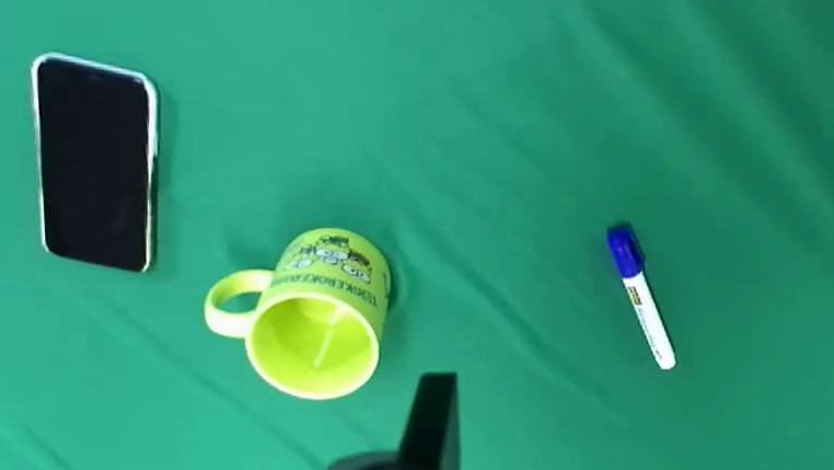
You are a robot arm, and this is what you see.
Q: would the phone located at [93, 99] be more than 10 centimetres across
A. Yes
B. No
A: B.
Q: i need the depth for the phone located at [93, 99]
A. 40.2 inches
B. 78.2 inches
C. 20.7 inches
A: C.
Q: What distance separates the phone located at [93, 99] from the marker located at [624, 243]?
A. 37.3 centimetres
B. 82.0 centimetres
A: A.
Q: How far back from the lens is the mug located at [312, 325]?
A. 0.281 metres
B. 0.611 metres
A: B.
